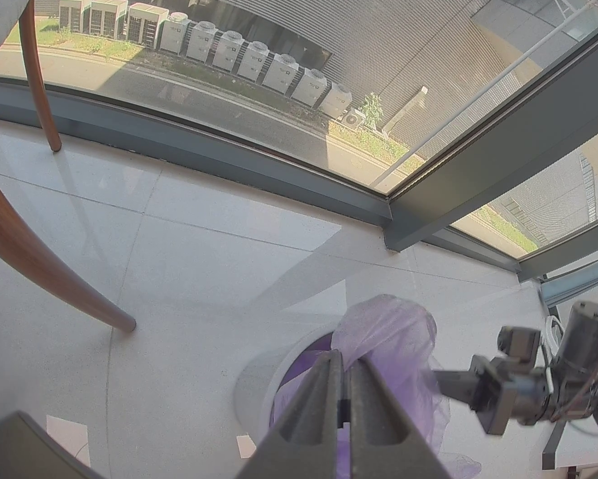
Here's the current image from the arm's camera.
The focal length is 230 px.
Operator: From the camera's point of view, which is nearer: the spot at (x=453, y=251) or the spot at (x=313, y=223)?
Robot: The spot at (x=313, y=223)
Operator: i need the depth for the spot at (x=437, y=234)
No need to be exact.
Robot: 79 cm
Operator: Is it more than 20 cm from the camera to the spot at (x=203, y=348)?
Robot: Yes
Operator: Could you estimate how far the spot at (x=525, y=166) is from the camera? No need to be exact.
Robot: 33 cm
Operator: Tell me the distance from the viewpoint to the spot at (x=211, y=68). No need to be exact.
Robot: 41 cm
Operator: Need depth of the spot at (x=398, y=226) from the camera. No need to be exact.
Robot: 64 cm
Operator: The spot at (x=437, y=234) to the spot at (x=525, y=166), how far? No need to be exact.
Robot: 48 cm
